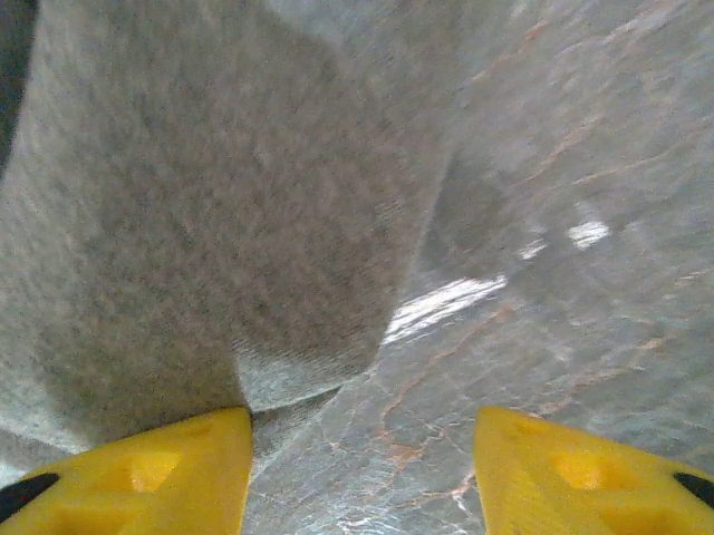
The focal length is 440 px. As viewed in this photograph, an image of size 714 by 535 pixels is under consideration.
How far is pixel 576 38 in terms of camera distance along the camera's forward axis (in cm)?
9.8

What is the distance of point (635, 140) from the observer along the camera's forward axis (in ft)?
0.345

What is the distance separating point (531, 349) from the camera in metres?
0.132

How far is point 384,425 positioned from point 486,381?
0.125 feet

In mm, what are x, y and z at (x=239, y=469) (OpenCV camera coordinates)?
(-24, 40, 85)

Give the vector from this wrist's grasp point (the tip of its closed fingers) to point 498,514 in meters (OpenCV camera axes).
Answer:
(0.025, 0.011, -0.014)

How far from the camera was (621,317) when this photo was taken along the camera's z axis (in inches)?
4.91

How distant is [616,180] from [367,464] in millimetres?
122

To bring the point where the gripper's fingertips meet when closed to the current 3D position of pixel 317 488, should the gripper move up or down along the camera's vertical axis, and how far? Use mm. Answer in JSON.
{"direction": "down", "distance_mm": 50}

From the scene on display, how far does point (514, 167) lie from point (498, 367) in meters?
0.062

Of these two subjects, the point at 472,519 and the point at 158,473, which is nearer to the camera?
the point at 158,473

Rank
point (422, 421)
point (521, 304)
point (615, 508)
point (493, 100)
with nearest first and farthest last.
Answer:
point (615, 508) → point (493, 100) → point (521, 304) → point (422, 421)

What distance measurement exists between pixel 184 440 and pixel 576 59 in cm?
11.4

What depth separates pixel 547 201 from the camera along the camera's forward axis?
113mm

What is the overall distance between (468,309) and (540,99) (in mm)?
59

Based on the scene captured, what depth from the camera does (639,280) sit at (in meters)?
0.120

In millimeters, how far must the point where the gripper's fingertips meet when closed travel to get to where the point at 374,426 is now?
60

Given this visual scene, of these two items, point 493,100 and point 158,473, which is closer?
point 158,473

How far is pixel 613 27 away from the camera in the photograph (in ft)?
0.315

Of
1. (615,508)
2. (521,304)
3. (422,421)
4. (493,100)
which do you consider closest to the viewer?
(615,508)

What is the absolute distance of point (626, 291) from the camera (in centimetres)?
12.1

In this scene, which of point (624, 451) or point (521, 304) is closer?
point (624, 451)

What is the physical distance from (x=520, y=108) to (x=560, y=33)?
0.69 inches

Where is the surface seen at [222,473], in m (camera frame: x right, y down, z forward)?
(-0.024, 0.037, 0.076)

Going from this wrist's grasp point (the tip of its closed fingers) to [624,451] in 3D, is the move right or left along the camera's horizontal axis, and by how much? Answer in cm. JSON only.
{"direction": "right", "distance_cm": 4.2}

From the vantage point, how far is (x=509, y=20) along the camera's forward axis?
3.83 inches

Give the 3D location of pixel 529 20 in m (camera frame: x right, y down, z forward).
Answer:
(0.038, -0.055, 0.097)
